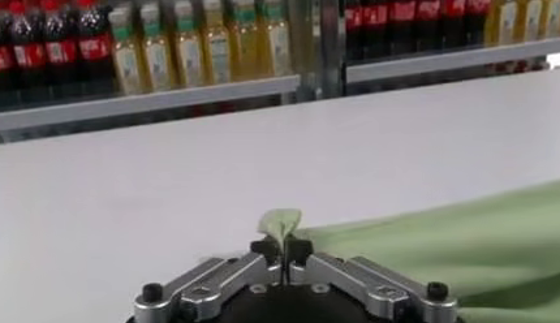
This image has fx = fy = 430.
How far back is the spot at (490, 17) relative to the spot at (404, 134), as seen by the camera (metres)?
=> 0.68
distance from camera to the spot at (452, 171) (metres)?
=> 0.38
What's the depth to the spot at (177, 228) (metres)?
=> 0.33
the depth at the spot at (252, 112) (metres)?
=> 0.57
